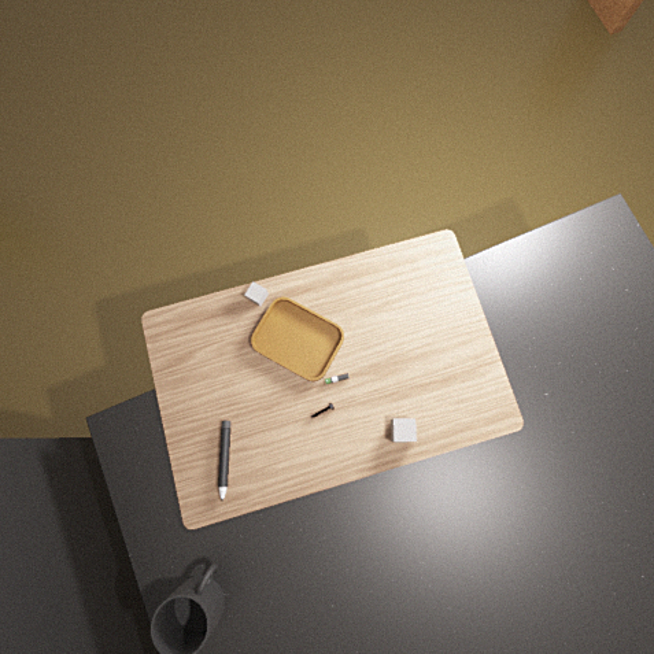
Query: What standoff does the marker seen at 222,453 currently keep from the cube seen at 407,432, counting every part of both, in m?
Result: 0.283
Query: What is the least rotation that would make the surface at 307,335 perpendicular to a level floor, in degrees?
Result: 90
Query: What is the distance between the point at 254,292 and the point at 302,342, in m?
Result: 0.126
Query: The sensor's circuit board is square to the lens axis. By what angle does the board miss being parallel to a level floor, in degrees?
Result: 13
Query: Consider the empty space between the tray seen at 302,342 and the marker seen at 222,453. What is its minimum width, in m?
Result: 0.128
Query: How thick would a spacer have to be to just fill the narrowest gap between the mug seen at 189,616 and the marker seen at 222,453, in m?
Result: 0.096
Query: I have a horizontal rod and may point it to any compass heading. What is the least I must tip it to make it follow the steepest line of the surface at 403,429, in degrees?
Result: 0
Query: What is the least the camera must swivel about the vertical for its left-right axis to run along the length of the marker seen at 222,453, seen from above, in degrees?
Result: 90
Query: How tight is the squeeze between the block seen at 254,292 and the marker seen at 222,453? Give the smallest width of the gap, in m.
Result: 0.216
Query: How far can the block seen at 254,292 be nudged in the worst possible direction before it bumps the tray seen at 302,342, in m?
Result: 0.019
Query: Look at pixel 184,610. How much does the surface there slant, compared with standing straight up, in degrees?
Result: 89
